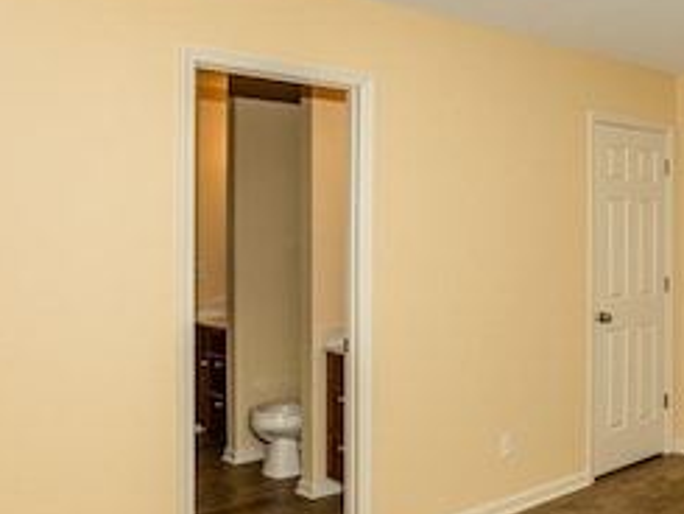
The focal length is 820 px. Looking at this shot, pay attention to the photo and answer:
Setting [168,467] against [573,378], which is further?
[573,378]

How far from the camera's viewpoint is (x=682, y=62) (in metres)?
4.54

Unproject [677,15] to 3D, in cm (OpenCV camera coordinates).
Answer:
(152, -112, 353)

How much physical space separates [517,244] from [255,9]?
173cm

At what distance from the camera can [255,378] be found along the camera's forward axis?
208 inches

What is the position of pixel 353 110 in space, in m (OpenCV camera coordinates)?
(0.07, -0.63, 3.64)

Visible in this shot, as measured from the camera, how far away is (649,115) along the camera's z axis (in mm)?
4762

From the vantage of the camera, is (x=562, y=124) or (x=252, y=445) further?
(x=252, y=445)

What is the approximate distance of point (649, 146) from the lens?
4.81 m

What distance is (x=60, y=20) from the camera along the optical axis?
2.97m

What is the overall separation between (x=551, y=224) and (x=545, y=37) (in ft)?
3.23

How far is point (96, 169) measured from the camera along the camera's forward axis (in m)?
3.03

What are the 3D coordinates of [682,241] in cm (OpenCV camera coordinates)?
(217, -10, 494)

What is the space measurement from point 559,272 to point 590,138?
790 mm

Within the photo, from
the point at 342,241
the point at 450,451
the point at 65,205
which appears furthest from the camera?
the point at 342,241

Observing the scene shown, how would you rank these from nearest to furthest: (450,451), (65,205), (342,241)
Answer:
(65,205) → (450,451) → (342,241)

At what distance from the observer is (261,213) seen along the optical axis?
17.3 ft

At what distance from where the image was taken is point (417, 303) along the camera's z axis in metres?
3.83

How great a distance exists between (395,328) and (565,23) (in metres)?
1.66

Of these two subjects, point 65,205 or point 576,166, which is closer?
point 65,205

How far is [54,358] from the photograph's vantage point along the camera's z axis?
2978mm

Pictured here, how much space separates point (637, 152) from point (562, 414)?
166cm

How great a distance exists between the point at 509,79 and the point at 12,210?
233 cm
